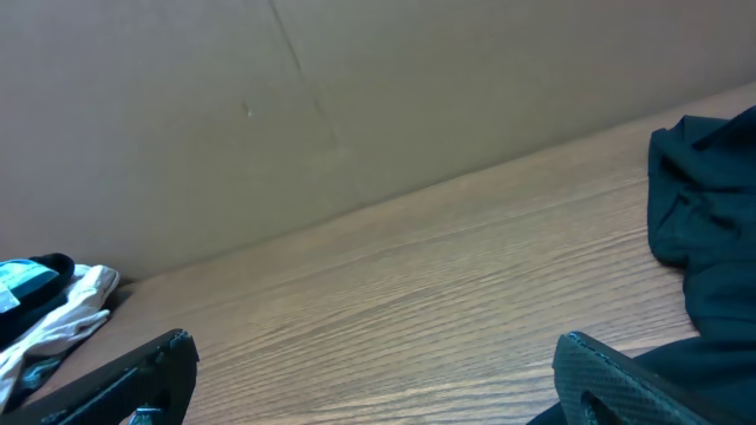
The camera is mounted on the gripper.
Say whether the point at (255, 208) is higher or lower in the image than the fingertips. higher
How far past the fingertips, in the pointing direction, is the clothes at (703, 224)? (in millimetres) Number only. 213
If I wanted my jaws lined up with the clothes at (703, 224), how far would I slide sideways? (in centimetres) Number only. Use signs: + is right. 27.2
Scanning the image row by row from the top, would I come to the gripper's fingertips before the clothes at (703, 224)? no
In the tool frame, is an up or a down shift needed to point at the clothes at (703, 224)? down
